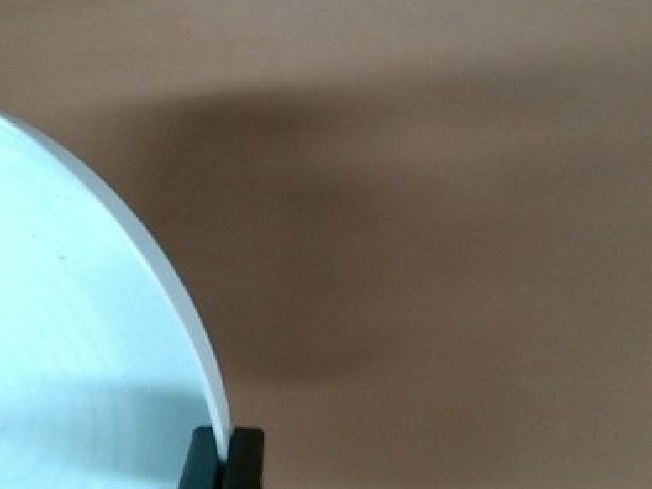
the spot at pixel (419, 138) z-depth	0.391m
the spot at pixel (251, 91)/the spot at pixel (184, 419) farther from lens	The spot at pixel (251, 91)
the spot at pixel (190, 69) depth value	0.384m
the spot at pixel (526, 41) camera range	0.369m
